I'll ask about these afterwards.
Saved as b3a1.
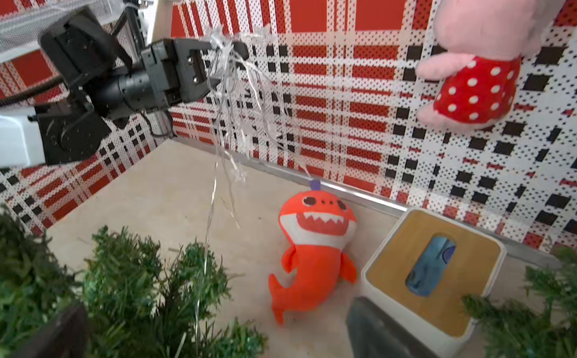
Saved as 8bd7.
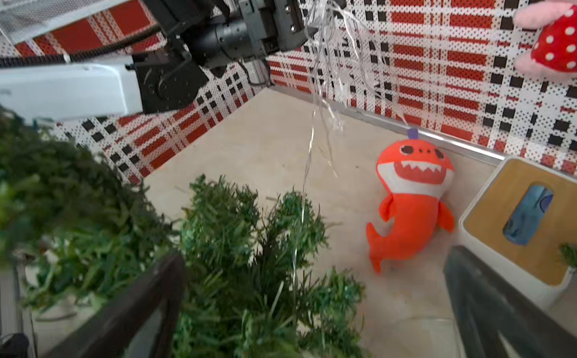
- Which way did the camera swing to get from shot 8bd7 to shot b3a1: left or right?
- Right
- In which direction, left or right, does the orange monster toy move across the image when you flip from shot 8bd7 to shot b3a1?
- Left
